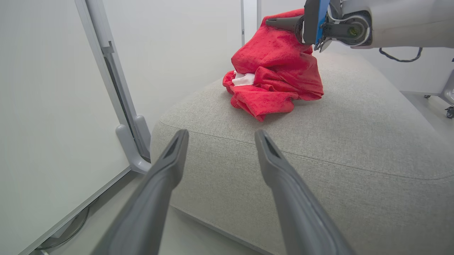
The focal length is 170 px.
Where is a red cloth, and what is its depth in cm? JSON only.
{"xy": [273, 57], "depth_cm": 28.7}
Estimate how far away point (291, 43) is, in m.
0.30
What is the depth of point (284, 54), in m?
0.28
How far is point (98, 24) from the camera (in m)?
0.48
